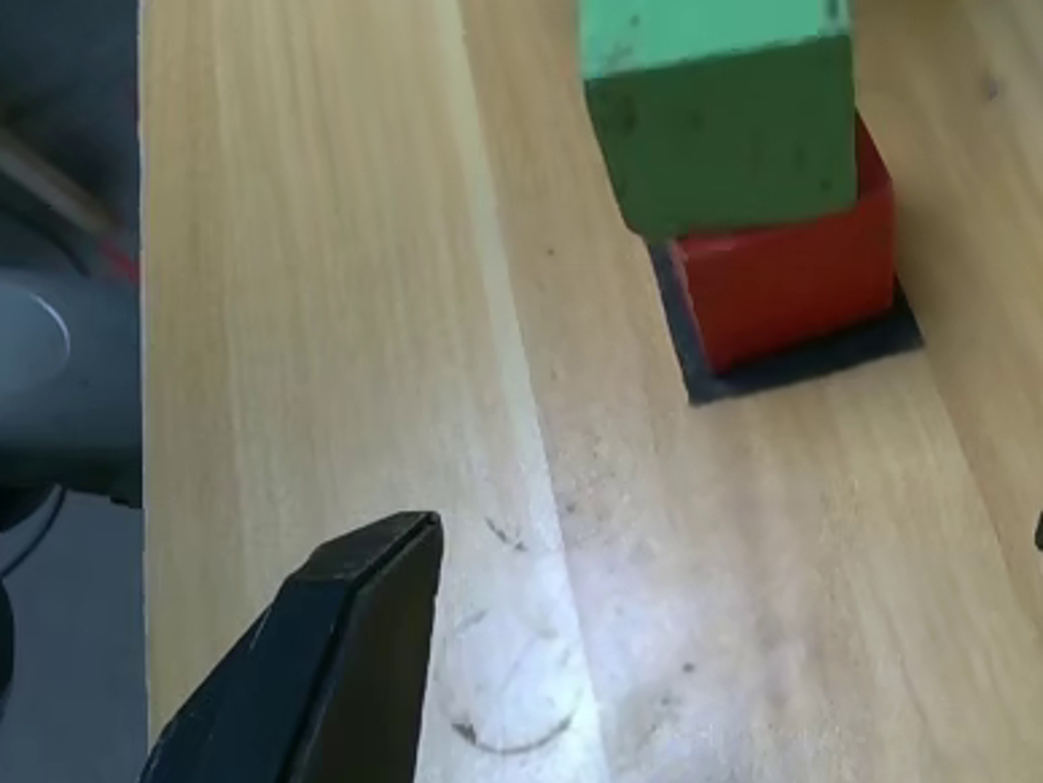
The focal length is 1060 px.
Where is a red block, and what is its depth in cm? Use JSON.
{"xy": [772, 286], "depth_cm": 19.8}
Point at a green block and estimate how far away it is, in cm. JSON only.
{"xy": [713, 4], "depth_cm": 15.2}
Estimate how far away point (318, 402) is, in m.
0.23
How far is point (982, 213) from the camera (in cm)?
22.4
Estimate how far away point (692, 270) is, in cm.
18.8
